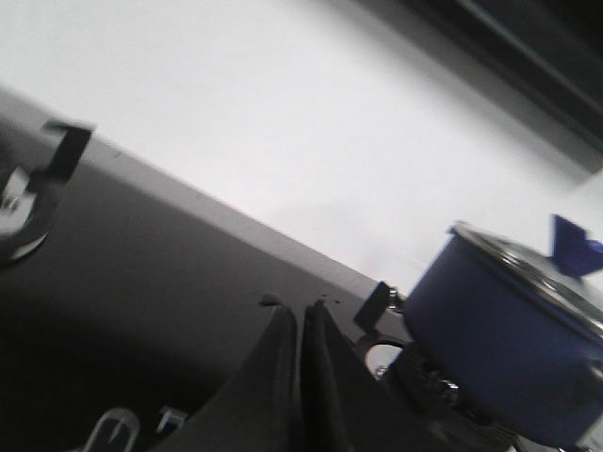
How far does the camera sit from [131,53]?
0.507 meters

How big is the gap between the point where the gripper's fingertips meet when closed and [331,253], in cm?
51.5

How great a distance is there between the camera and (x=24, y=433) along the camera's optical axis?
200mm

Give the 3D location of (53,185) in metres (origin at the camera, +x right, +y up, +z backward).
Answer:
(-0.191, 0.016, -0.361)

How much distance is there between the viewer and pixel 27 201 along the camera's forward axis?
0.331m

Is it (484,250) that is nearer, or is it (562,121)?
(484,250)

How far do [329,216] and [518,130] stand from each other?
268mm

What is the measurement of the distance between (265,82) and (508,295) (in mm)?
356

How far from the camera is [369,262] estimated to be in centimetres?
64.2

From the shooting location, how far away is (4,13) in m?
0.478

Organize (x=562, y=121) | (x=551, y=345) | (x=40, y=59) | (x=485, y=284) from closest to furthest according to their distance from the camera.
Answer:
(x=551, y=345)
(x=485, y=284)
(x=40, y=59)
(x=562, y=121)

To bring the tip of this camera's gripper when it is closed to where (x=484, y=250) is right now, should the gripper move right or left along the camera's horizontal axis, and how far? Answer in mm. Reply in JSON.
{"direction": "right", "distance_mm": 126}

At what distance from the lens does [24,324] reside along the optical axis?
25.0cm

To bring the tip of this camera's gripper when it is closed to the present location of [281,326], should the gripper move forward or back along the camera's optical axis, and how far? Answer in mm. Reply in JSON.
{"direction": "back", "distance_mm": 21}

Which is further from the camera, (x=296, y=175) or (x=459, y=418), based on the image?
(x=296, y=175)

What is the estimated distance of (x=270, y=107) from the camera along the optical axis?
1.798ft

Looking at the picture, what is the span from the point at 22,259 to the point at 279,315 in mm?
254

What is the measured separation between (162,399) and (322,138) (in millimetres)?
382

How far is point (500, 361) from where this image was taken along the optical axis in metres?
0.301

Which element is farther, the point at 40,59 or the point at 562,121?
the point at 562,121

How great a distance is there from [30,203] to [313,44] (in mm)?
339

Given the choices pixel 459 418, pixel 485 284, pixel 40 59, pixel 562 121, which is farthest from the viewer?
pixel 562 121

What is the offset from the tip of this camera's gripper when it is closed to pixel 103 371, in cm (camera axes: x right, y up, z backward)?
(-10.6, -5.5, -13.5)

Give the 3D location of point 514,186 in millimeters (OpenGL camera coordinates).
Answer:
(288, 28, -633)

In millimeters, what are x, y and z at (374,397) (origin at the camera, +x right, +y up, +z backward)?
(12, -31, -75)

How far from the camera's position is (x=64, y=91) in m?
0.511

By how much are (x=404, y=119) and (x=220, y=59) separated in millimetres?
232
